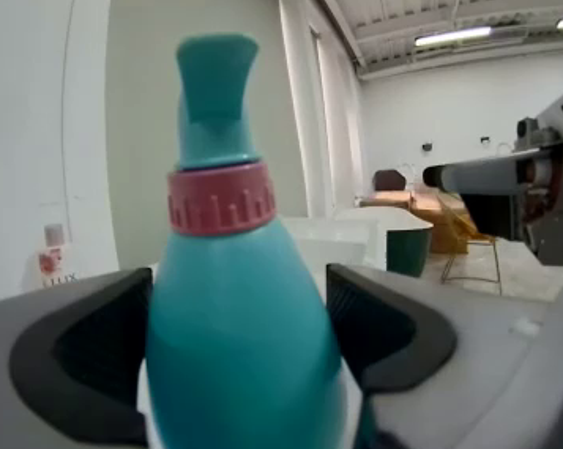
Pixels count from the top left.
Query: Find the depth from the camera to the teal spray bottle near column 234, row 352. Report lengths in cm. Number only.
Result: 6.8
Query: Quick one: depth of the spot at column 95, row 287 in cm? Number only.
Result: 6.3
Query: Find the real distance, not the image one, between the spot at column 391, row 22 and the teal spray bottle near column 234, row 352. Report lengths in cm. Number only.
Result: 395.5
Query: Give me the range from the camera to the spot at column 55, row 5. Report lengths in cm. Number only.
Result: 20.5
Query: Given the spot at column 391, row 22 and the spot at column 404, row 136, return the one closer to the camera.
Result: spot at column 391, row 22
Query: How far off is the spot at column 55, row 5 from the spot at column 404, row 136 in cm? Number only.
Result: 476.6
